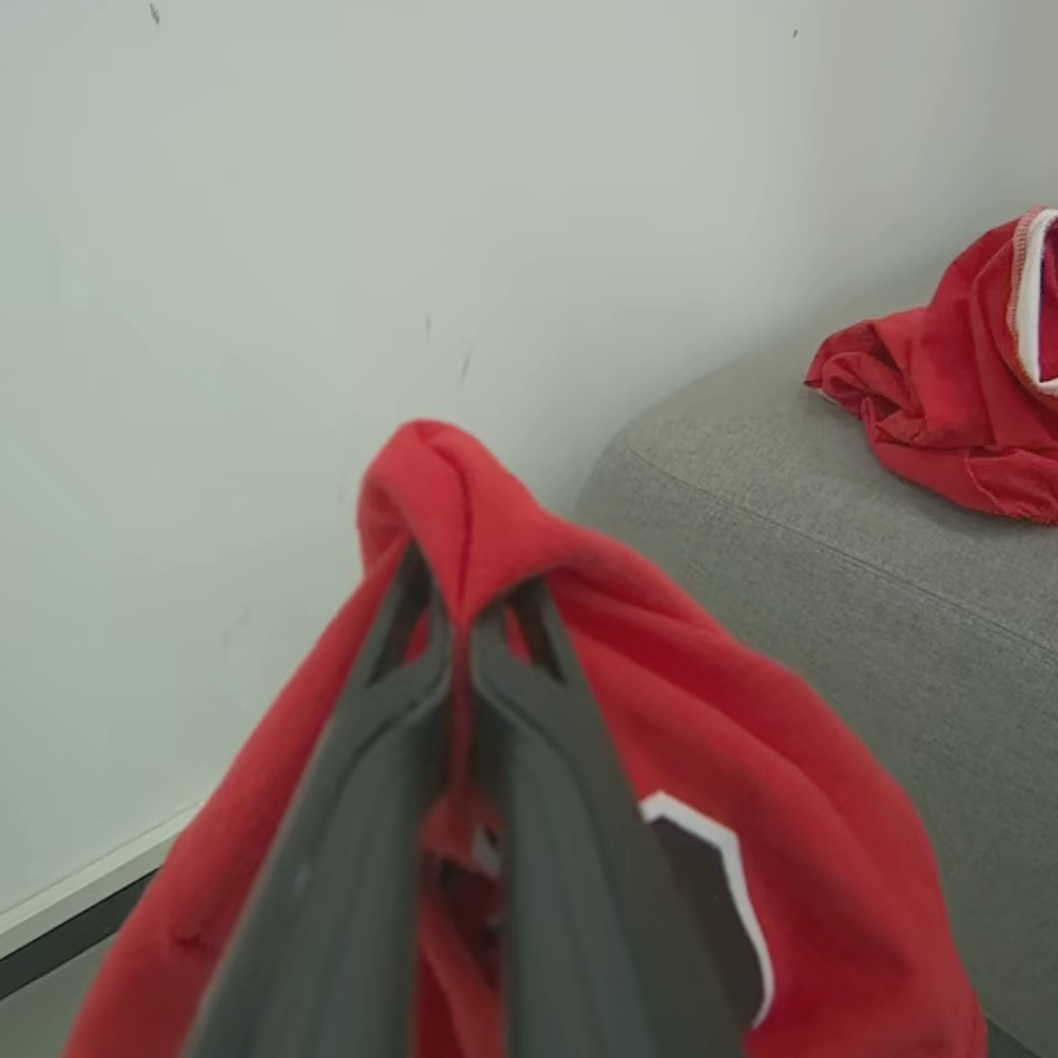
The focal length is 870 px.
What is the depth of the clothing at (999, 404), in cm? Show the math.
True size ≈ 14.0 cm
Edges: (945, 272), (1048, 523)
Size in pixels = √((1048 - 945)² + (523 - 272)²) = 271 px
Depth = focal length × true size / size in pixels = 870 × 14.0 / 271 = 44.9 cm
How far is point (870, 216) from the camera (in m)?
0.89
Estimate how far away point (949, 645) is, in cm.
42.2
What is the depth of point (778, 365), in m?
0.61
